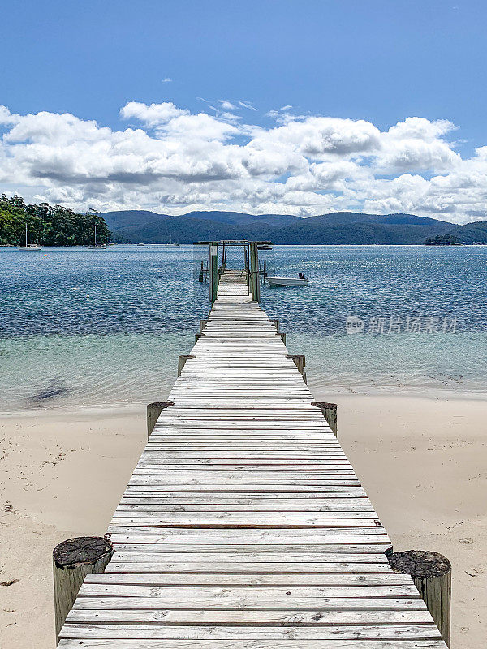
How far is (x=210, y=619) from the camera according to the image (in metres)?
2.94

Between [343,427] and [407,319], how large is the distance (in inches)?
727

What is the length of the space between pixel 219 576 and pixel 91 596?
0.74 metres

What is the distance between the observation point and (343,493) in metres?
4.47

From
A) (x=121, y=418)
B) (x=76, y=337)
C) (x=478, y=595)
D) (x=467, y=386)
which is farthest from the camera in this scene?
(x=76, y=337)

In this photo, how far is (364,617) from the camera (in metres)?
2.96

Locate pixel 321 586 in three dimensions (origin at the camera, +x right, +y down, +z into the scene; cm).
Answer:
(45, 152, 324)

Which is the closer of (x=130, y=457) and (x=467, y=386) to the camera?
(x=130, y=457)

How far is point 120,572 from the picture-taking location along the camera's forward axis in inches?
132

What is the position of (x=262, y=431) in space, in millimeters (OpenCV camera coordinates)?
(207, 1157, 6059)

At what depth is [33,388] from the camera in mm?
13703

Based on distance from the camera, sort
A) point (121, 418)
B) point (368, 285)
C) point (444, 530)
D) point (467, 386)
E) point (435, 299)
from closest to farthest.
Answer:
point (444, 530) < point (121, 418) < point (467, 386) < point (435, 299) < point (368, 285)

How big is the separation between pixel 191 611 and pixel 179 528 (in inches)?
36.0

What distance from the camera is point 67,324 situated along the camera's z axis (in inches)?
958

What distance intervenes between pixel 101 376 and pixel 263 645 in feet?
41.6

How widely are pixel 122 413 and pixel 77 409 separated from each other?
3.70ft

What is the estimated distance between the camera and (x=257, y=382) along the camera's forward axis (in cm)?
812

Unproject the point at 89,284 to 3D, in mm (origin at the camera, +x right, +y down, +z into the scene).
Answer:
(-13653, -3566, 49625)

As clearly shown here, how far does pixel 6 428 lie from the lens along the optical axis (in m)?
10.4

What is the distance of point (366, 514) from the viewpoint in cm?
411

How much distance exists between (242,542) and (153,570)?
0.64 meters

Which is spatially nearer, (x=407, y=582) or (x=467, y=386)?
(x=407, y=582)
